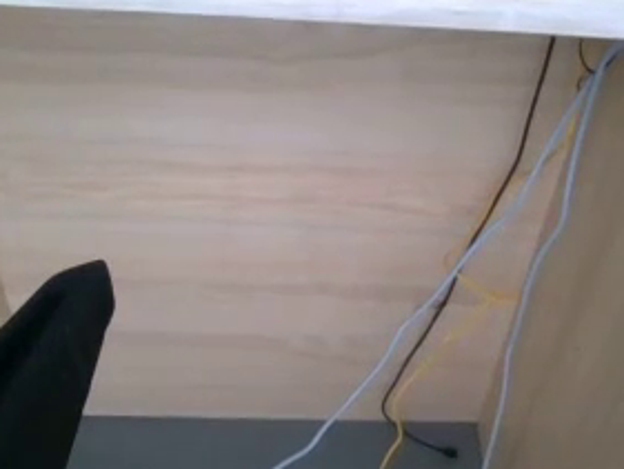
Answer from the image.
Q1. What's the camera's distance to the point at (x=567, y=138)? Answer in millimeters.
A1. The point at (x=567, y=138) sits about 853 mm away.

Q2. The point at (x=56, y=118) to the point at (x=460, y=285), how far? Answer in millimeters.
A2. I get 560 mm.

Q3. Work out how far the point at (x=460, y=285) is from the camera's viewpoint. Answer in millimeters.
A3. The camera is 1032 mm from the point at (x=460, y=285).

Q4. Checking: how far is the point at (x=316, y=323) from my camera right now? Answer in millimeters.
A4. 1087 mm or so.

